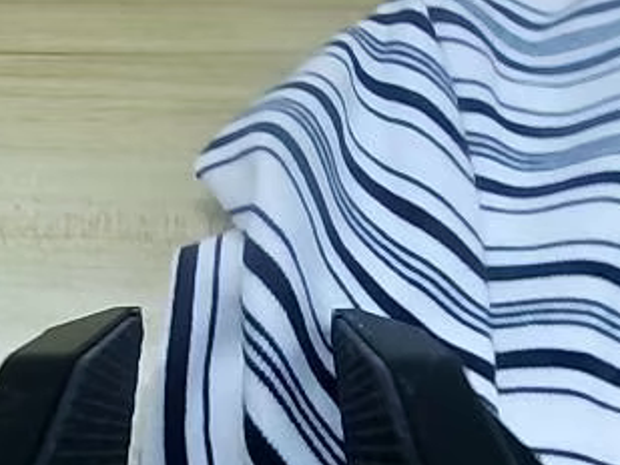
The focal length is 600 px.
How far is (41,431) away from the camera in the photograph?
58mm

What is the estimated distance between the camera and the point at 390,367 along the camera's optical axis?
0.236 ft

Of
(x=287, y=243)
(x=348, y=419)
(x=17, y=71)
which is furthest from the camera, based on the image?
(x=17, y=71)

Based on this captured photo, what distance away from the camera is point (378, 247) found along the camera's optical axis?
0.124 metres

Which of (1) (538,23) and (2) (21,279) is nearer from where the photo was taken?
(2) (21,279)

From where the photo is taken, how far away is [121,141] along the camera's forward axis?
142mm

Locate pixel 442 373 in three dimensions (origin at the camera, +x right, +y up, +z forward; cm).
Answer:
(1.5, -1.7, 7.1)

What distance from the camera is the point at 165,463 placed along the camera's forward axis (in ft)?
0.318

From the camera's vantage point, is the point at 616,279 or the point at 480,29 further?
the point at 480,29

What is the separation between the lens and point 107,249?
0.408 feet

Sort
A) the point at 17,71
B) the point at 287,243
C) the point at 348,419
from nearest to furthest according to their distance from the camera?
the point at 348,419 < the point at 287,243 < the point at 17,71

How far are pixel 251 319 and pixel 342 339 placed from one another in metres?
0.020

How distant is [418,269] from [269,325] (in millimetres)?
34

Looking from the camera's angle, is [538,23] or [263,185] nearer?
[263,185]

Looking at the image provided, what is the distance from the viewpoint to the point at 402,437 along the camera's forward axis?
6.2 centimetres

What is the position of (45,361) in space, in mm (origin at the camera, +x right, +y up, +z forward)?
(-31, -15, 68)

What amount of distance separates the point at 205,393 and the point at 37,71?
3.93 inches

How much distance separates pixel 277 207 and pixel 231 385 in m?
0.036

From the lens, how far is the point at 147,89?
15.2cm

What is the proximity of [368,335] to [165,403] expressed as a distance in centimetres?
4.0

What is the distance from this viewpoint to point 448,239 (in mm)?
127

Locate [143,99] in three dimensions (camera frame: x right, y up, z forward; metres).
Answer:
(-0.041, 0.033, 0.150)

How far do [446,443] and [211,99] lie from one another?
0.112 m
